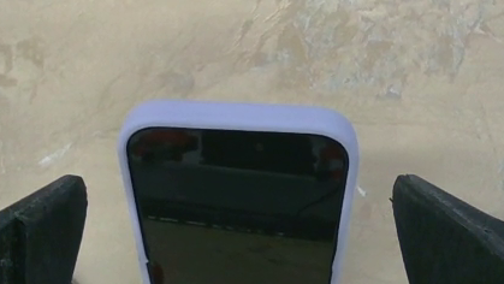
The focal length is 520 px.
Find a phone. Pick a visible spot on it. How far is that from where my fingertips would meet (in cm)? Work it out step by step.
Where the fingertips would meet: pixel (238, 184), depth ~ 15.0 cm
Phone: pixel (236, 167), depth ~ 16.2 cm
Forward = object depth - fingertip depth = 16.2 - 15.0 = 1.2 cm
Right of the fingertips ~ -0.1 cm
Down from the fingertips ~ -0.4 cm
Total distance = sqrt(forward**2 + right**2 + down**2) = sqrt(1.2**2 + (-0.1)**2 + (-0.4)**2) = 1.3 cm
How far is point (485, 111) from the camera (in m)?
0.335
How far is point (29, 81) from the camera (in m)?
0.347
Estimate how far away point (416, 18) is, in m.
0.354
